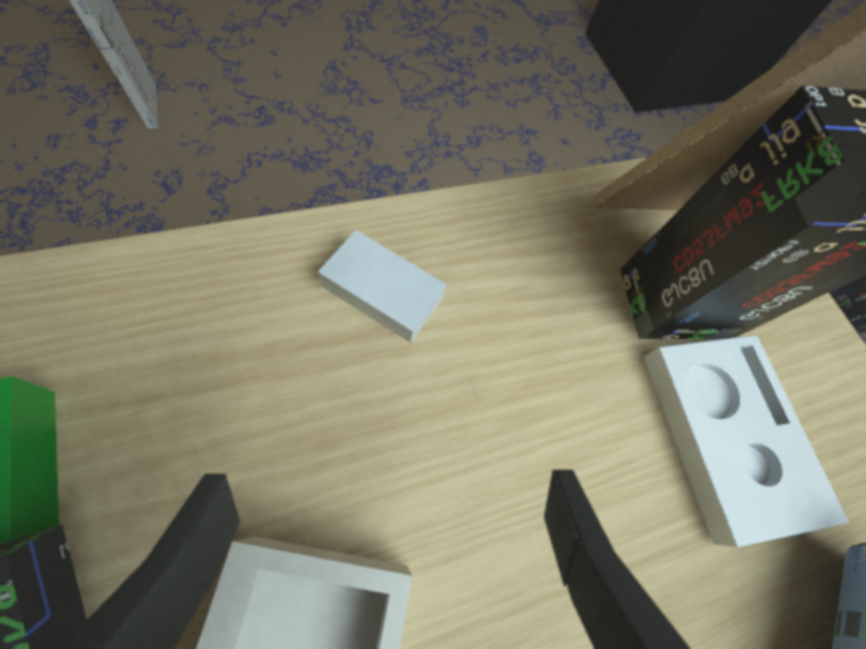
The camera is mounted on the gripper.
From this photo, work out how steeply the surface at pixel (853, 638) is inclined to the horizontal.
about 81°

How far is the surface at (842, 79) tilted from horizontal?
about 69°

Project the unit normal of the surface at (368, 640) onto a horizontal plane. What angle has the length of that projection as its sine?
about 1°

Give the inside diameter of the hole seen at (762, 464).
about 2.6 centimetres

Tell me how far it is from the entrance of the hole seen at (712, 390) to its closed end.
about 0.7 centimetres

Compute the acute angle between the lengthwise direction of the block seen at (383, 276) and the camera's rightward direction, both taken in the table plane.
about 32°

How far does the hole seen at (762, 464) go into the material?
about 1.0 centimetres

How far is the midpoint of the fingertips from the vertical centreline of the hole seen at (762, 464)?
about 23.5 centimetres

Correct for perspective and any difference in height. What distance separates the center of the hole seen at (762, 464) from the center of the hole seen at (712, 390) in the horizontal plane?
about 5.1 centimetres

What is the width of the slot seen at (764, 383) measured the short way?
about 1.1 centimetres

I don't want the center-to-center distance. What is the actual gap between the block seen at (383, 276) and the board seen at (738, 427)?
about 15.3 centimetres

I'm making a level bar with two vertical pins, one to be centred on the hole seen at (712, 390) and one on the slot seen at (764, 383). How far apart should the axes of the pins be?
about 4.0 centimetres

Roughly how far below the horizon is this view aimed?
about 65°

